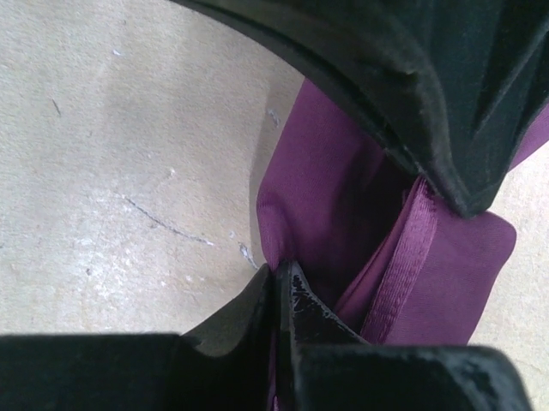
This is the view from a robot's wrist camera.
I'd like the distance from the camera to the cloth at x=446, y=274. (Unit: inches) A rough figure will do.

That's 4 in.

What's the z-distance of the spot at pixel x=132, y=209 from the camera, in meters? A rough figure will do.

0.15 m.

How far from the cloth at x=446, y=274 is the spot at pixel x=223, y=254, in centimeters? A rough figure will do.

approx 8 cm

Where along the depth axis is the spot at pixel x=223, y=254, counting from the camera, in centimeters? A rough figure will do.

I'd say 15 cm.

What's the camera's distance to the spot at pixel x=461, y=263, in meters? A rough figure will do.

0.10 m from the camera.

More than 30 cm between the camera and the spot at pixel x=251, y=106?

nope

